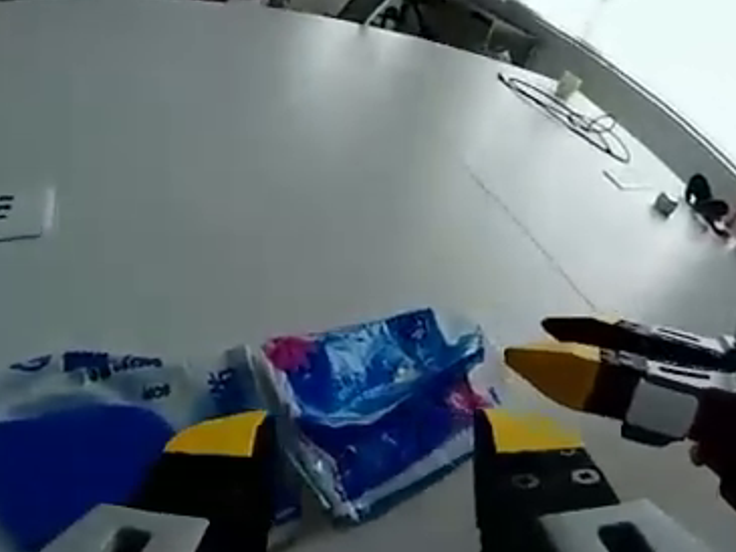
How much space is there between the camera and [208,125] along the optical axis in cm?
38.6

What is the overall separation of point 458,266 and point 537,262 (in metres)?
0.11

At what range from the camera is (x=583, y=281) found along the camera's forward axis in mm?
446

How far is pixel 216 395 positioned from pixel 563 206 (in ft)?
1.75

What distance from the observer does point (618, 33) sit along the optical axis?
162.3 centimetres

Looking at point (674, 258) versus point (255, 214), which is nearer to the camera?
point (255, 214)

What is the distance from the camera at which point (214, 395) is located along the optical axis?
0.21m

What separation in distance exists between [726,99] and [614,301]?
1.76 metres

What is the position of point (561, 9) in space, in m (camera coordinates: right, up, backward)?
(1.074, 1.442, -1.823)

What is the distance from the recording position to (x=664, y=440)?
0.15 m

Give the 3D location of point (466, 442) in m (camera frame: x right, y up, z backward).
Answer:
(0.062, -0.108, -0.253)

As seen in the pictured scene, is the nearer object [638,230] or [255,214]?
[255,214]

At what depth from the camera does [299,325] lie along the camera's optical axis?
0.28 metres

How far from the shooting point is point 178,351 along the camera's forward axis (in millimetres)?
229

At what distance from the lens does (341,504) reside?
197mm

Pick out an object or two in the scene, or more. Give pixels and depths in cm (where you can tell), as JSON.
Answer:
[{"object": "Deeyeo wipes pack", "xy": [41, 464]}, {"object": "blue patterned packet", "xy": [372, 393], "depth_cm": 24.1}]

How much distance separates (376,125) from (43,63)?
44.3 cm

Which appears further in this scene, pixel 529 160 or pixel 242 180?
pixel 529 160
